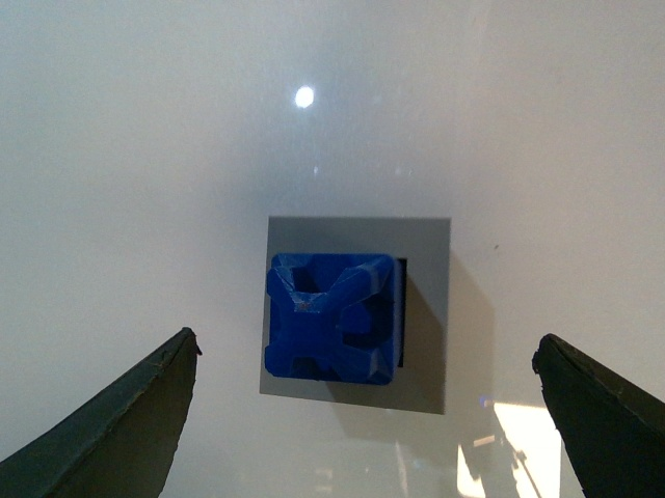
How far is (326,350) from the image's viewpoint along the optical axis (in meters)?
0.120

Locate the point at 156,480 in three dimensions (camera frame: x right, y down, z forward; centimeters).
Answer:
(-3.6, 4.6, 8.3)

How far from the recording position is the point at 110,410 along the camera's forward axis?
0.070 meters

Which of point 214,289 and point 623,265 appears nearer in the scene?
point 623,265

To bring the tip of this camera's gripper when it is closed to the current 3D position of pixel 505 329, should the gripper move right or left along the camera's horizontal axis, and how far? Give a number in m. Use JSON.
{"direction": "right", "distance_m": 0.098}

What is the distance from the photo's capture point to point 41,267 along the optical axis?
1.099 ft

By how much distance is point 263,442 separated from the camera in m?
0.281

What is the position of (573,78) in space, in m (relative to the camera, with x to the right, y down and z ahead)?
(0.151, -0.110, 0.257)

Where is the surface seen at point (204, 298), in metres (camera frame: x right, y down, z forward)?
(-0.093, 0.032, 0.300)

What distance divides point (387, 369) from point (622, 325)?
0.181 meters

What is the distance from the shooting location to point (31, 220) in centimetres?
34.2

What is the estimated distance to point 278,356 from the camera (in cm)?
12.6

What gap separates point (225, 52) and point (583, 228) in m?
0.280

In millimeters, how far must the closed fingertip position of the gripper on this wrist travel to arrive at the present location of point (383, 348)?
37

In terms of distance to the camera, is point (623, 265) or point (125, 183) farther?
point (125, 183)

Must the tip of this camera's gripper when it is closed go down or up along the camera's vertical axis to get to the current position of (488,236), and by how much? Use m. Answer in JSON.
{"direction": "up", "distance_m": 0.034}

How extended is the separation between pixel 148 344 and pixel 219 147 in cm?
15.7

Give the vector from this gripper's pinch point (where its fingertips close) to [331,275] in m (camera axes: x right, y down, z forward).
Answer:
(-0.008, -0.015, 0.039)

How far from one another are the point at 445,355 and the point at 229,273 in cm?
17.2

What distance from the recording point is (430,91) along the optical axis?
0.909ft

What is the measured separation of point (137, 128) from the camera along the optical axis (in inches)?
12.87

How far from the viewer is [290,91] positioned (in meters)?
0.300

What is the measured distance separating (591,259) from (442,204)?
0.309 feet

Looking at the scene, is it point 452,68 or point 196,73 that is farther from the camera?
point 196,73

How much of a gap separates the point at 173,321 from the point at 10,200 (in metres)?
0.188
